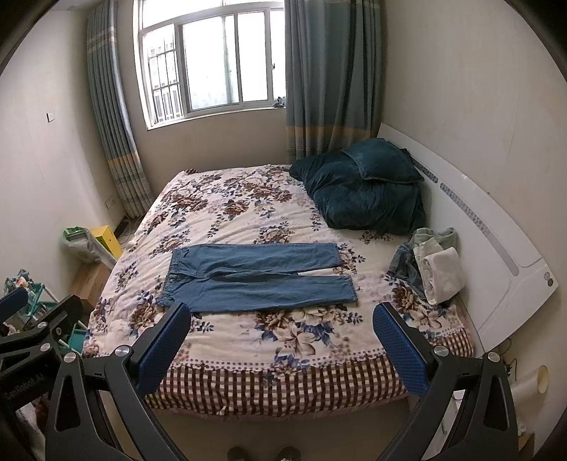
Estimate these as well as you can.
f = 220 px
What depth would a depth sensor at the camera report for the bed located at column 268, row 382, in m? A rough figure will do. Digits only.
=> 0.7
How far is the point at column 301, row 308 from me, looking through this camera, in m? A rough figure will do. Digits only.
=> 0.9
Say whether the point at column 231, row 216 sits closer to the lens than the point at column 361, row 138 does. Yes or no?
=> Yes.
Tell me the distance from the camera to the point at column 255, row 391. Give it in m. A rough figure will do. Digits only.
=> 0.6
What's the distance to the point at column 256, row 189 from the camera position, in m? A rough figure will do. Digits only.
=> 1.6
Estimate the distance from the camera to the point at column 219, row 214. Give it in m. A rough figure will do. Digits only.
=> 1.4
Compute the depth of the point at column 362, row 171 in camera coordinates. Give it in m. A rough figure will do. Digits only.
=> 1.3
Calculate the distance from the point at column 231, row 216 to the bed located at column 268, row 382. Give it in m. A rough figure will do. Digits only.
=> 1.0
